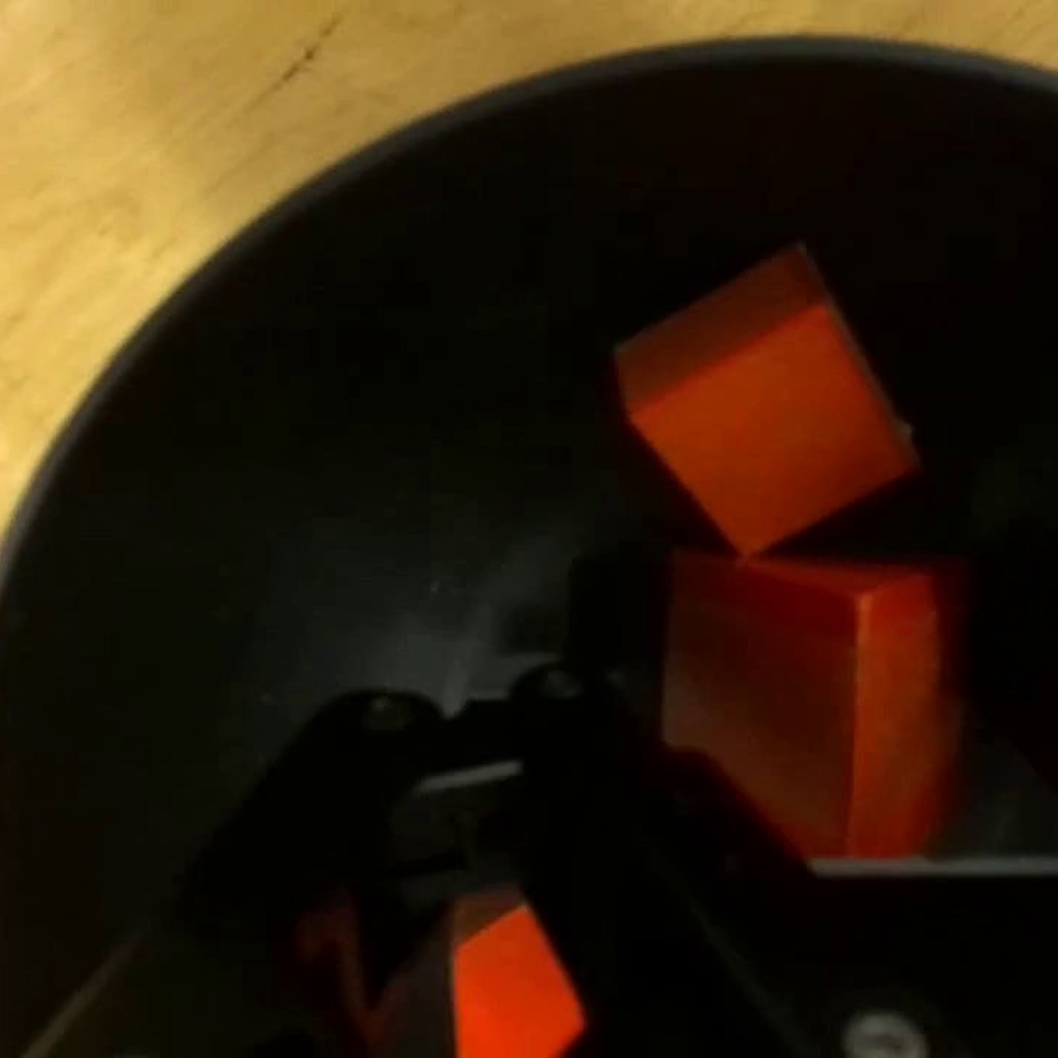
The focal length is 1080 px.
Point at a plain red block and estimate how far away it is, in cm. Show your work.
Pixel: (758, 409)
Edge pixels: (698, 302), (819, 518)
Size in pixels = √((819 − 698)² + (518 − 302)²) = 248 px
True size ≈ 3.4 cm
Depth = focal length × true size / size in pixels = 1080 × 3.4 / 248 = 14.8 cm
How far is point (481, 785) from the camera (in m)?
0.11
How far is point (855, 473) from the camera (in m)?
0.15
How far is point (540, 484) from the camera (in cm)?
16.8
